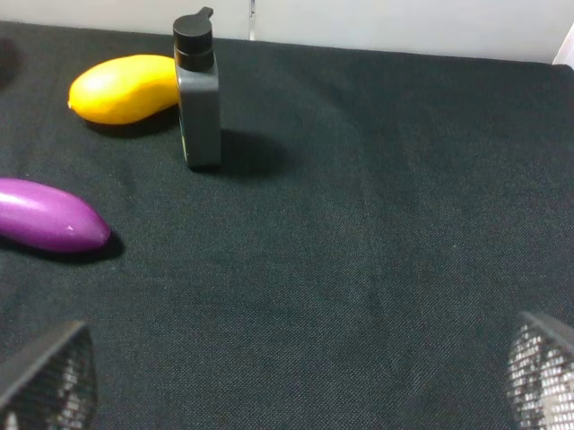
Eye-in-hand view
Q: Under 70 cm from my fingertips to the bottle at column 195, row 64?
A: Yes
